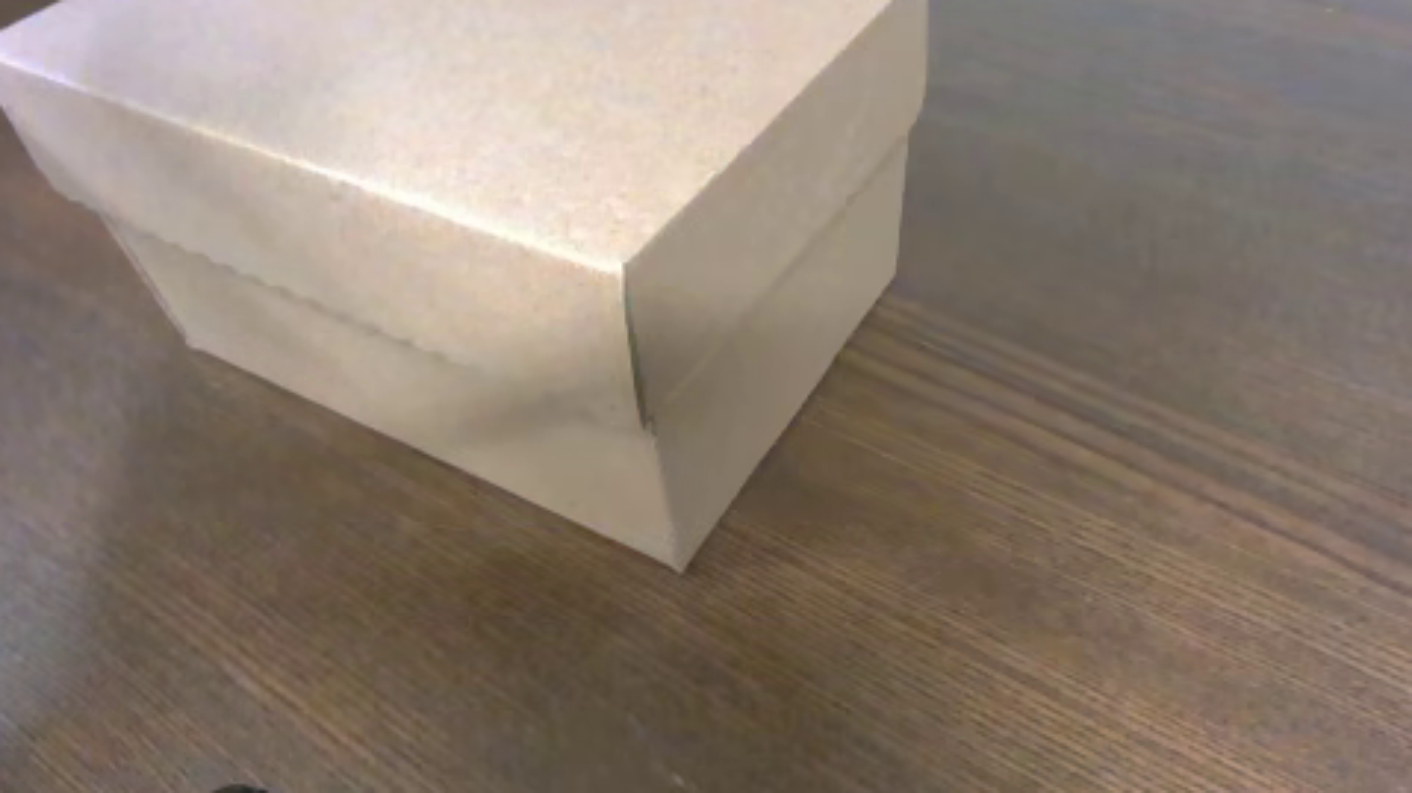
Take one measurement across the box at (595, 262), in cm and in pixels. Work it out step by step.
True span ≈ 22.6 cm
Opposite edges: (137, 262), (894, 262)
Apparent span = 894 − 137 = 757 px
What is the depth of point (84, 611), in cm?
25.2
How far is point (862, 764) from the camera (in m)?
0.215
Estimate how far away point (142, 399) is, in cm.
30.1
